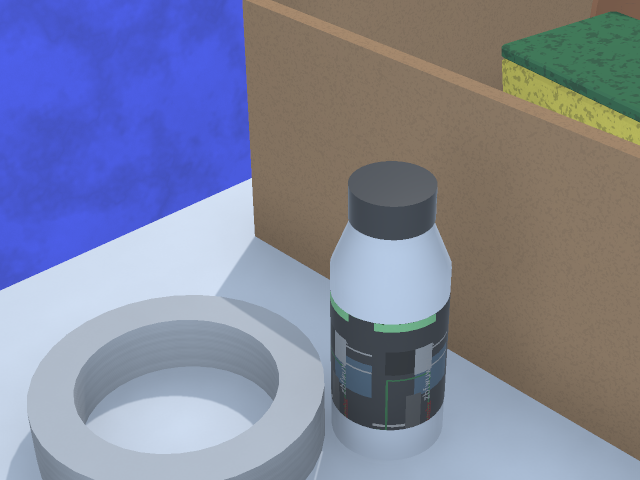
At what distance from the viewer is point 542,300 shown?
1.419 ft

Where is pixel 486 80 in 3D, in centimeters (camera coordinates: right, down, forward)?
(9.0, -8.6, 63.1)

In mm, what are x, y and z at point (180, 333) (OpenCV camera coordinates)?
(-56, 38, 468)

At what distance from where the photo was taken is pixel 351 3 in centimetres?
53.0

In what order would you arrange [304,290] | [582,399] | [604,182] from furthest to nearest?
[304,290]
[582,399]
[604,182]

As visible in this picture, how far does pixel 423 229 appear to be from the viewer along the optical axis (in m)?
0.387

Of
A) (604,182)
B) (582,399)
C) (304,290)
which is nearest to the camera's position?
(604,182)

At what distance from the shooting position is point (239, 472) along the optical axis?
1.290 feet

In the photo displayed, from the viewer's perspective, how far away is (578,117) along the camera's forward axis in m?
0.513

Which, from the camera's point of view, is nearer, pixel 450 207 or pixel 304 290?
pixel 450 207

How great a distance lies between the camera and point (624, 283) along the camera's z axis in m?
0.400

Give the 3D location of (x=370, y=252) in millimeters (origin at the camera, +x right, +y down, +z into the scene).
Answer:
(17, 4, 389)

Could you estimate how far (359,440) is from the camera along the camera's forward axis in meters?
0.430

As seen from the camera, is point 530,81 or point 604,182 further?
point 530,81

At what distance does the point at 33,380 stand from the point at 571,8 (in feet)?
1.265

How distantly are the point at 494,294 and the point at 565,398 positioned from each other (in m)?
0.048

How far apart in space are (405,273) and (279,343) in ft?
0.268

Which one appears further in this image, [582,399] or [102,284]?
[102,284]

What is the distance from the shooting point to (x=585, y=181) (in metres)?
0.394

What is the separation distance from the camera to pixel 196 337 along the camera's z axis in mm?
469

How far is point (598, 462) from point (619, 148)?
0.400 feet

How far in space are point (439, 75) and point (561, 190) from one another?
0.207ft

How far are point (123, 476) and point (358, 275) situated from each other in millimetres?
104
